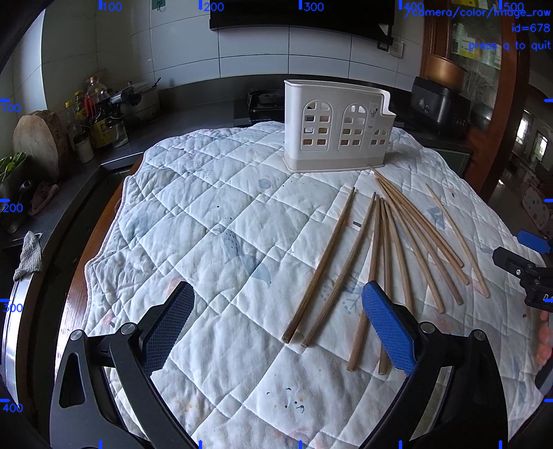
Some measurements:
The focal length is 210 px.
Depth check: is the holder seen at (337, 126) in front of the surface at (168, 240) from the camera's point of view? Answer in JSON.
{"estimate": false}
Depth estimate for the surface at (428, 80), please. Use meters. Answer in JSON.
{"estimate_m": 0.639}
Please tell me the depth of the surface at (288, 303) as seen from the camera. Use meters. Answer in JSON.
{"estimate_m": 0.181}
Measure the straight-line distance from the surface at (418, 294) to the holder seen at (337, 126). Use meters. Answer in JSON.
{"estimate_m": 0.253}
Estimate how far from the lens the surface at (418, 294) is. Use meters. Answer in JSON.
{"estimate_m": 0.180}
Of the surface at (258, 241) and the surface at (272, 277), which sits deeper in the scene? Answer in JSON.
{"estimate": "surface at (258, 241)"}
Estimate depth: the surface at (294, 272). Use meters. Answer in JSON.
{"estimate_m": 0.205}
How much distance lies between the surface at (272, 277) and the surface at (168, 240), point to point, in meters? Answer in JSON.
{"estimate_m": 0.135}
